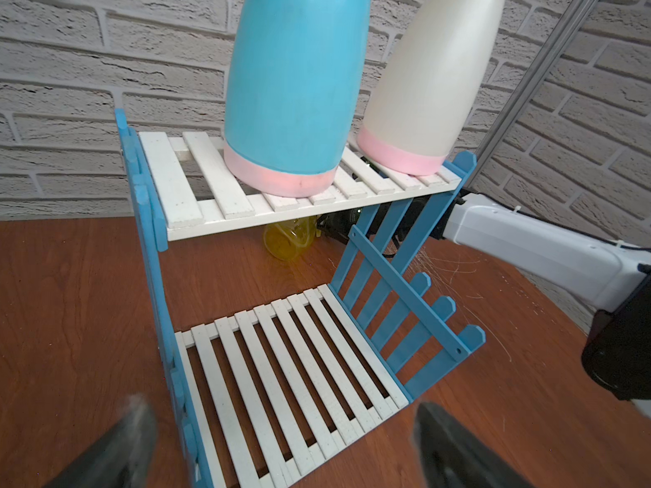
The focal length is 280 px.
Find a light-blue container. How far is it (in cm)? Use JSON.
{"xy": [300, 40], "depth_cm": 13.1}
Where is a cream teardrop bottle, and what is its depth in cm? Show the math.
Location: (430, 81)
Edge pixels: (390, 58), (475, 97)
Span in pixels = √((475 − 390)² + (97 − 58)²) = 94 px
Physical span ≈ 7.2 cm
Distance = focal length × physical span ÷ span in pixels = 280 × 7.2 ÷ 94 = 21.4 cm
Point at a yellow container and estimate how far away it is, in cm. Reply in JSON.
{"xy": [281, 245], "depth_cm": 53.8}
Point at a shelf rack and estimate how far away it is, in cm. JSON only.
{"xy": [173, 216], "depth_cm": 14.9}
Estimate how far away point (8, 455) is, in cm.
28.0
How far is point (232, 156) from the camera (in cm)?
18.1
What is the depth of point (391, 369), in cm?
41.3
